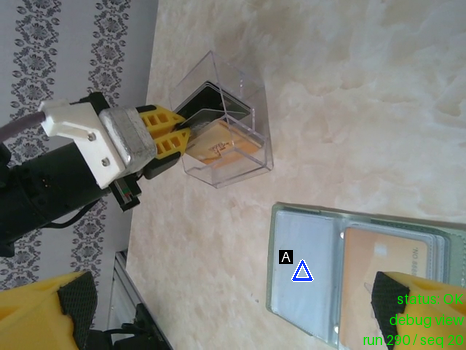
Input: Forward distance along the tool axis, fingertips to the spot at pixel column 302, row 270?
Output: About 12cm along the axis.
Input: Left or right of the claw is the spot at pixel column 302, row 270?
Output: From what I can see, right.
